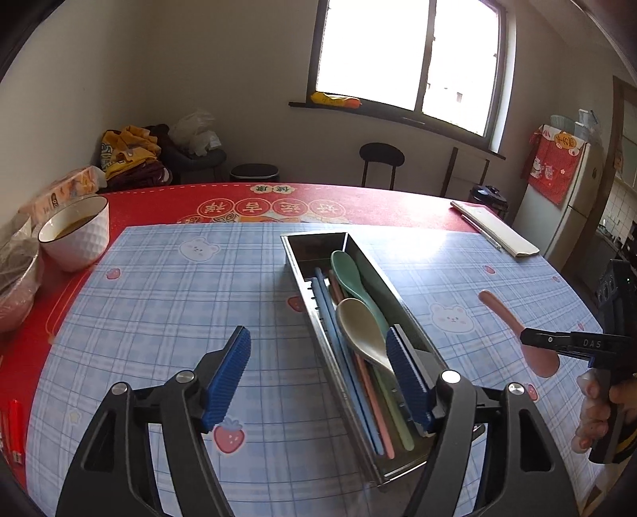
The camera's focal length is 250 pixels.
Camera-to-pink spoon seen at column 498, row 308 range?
8.9 inches.
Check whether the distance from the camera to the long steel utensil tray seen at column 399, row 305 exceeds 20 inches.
No.
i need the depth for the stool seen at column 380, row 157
46.5 inches.
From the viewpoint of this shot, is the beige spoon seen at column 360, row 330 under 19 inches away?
Yes.
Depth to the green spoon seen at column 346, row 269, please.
11.7 inches.
